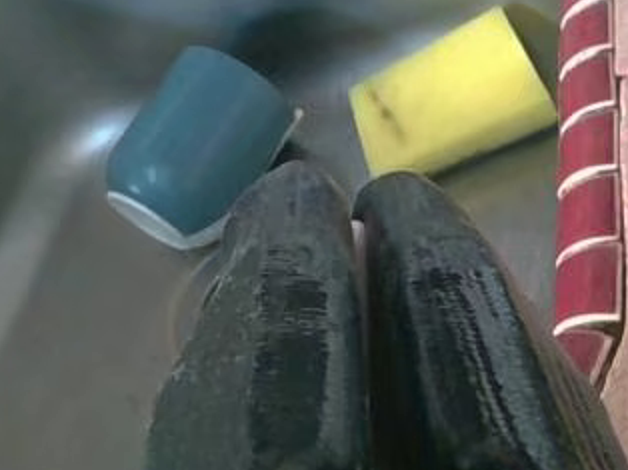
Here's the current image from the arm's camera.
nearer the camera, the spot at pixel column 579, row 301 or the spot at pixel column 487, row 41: the spot at pixel column 579, row 301
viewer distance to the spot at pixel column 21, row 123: 0.508 meters
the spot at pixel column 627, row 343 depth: 0.156 meters
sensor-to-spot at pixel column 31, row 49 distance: 0.486 meters
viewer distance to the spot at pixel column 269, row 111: 0.423 meters
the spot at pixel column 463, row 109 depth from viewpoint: 0.385 meters
